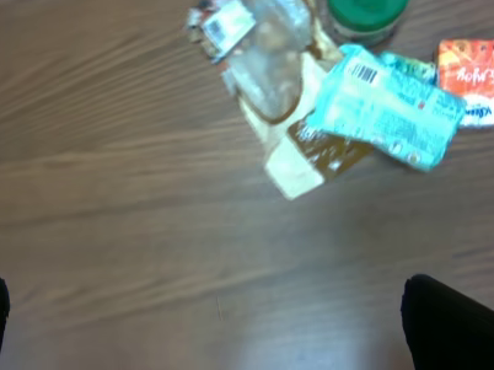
Would rotating the camera to the right push the orange packet @ <471, 58> further from the centre of view? Answer: no
In the camera image, which way should you move to go from the orange packet @ <471, 58> toward the green packet @ <379, 106>, right or left? Answer: left
